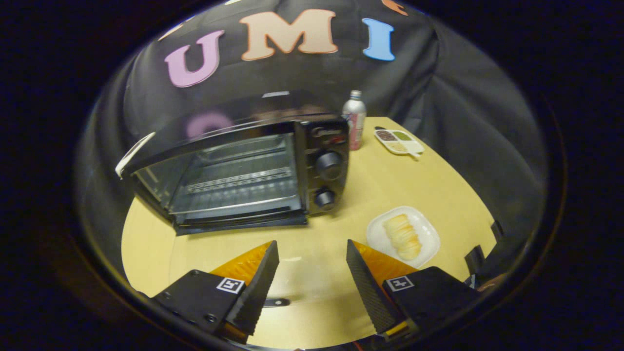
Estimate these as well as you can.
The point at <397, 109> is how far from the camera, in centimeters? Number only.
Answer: 67.3
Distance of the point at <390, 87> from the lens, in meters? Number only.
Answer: 0.566
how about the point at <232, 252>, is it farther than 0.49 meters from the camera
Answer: Nope
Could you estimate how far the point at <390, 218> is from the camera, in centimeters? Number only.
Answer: 27.8
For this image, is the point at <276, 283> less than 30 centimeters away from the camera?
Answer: Yep
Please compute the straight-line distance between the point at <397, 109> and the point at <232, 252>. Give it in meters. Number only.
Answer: 0.923
